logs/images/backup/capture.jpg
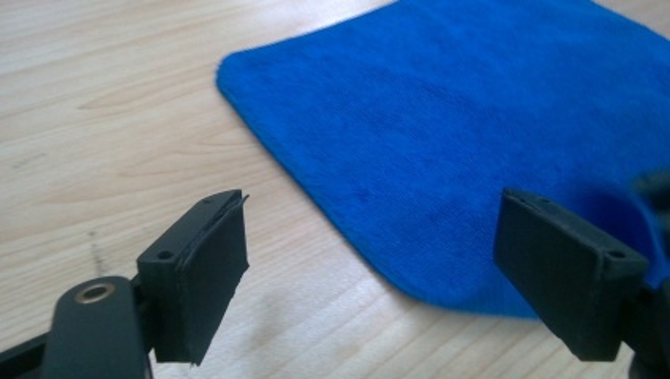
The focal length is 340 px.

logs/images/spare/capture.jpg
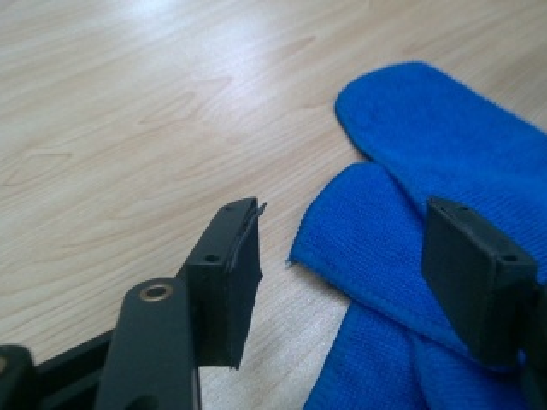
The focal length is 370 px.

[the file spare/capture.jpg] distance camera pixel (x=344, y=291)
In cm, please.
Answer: 14.5
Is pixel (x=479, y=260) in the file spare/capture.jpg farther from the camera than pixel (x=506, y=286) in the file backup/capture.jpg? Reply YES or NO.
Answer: NO
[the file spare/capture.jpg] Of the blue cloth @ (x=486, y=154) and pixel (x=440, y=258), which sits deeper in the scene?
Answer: blue cloth @ (x=486, y=154)
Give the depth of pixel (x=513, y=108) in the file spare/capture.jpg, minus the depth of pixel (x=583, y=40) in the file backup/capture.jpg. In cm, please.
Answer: -3.5
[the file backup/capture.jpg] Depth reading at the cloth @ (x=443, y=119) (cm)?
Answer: 19.8
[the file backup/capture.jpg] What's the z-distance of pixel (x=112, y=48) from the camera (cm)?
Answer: 21.4
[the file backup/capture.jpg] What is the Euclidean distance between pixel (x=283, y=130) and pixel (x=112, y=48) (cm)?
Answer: 12.9
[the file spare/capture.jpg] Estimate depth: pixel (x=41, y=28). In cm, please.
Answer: 26.7
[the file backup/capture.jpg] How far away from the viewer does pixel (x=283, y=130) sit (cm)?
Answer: 18.6
